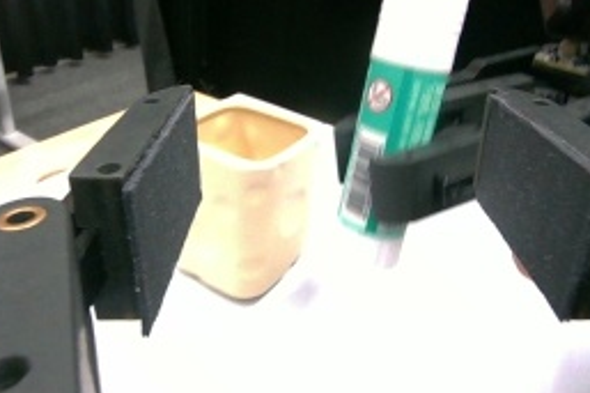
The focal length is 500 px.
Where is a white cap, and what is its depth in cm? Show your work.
Location: (425, 1)
Edges: (382, 12), (460, 32)
Apparent size = √((460 - 382)² + (32 - 12)²) = 81 px
True size ≈ 2.5 cm
Distance from the camera = focal length · true size / apparent size = 500 · 2.5 / 81 = 15.4 cm
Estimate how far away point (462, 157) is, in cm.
15.6
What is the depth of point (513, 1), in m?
0.809
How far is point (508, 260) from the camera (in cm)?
38.6
